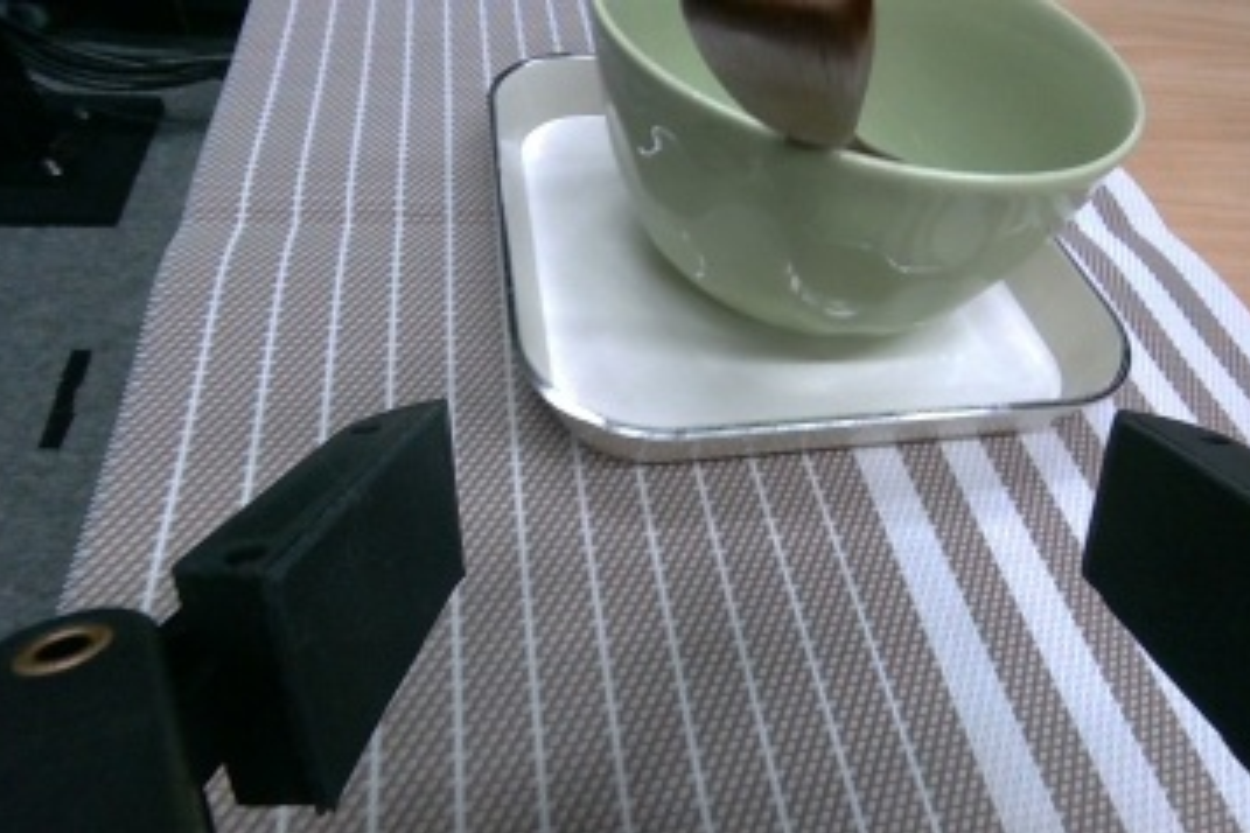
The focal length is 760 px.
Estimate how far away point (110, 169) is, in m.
1.056
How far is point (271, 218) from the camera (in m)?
0.194
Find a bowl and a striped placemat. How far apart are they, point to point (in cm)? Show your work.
Bowl: at (835, 239), depth ≈ 14.7 cm
Striped placemat: at (789, 642), depth ≈ 14.5 cm
Offset across the image ≈ 7.8 cm
Depth offset = 14.7 - 14.5 = 0.2 cm
Distance = √(offset across the image² + depth offset²) = √(7.8² + 0.2²) = 7.8 cm
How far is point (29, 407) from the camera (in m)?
0.823
